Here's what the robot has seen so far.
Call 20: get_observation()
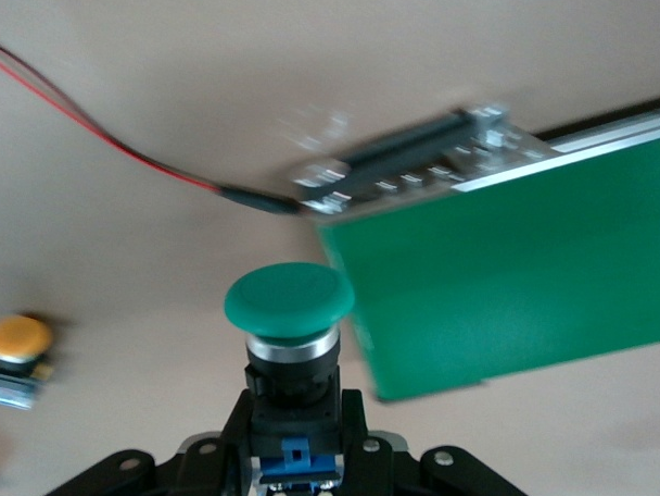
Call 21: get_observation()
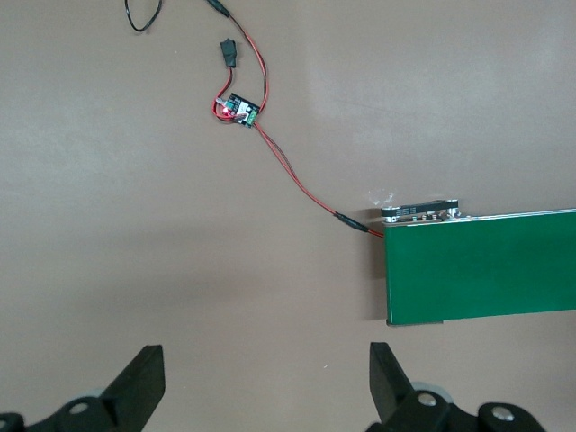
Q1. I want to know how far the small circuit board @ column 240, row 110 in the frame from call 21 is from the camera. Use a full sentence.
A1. The small circuit board @ column 240, row 110 in the frame from call 21 is at a depth of 20.7 in.

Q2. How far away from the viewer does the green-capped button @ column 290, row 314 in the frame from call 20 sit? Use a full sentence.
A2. The camera is separated from the green-capped button @ column 290, row 314 in the frame from call 20 by 4.8 in.

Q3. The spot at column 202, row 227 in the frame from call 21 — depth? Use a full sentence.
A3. The range from the camera to the spot at column 202, row 227 in the frame from call 21 is 22.2 in.

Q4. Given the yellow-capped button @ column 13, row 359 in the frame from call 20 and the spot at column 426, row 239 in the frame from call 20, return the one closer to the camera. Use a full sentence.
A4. The nearer to the camera, of the yellow-capped button @ column 13, row 359 in the frame from call 20 and the spot at column 426, row 239 in the frame from call 20, is the spot at column 426, row 239 in the frame from call 20.

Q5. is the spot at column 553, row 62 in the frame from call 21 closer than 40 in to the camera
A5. yes

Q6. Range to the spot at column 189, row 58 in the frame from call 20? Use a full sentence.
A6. The distance between the lens and the spot at column 189, row 58 in the frame from call 20 is 9.8 in.

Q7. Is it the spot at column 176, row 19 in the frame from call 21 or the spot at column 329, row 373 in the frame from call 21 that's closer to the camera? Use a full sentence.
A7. When the spot at column 176, row 19 in the frame from call 21 and the spot at column 329, row 373 in the frame from call 21 are compared by distance to the camera, the closer is the spot at column 176, row 19 in the frame from call 21.

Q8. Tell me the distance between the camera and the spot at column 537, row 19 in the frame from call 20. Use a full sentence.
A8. The range from the camera to the spot at column 537, row 19 in the frame from call 20 is 9.6 in.

